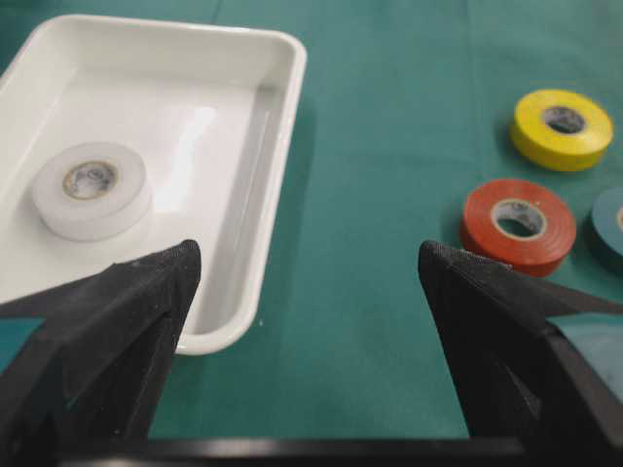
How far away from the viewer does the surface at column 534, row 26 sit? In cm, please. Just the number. 59.1
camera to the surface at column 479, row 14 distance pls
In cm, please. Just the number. 60.2
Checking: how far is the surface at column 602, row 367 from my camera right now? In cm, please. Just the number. 8.9
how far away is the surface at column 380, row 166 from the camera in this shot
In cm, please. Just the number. 47.1
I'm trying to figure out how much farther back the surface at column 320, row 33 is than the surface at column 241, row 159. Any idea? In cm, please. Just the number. 10.3
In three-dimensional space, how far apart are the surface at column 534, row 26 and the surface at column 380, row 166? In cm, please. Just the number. 25.0
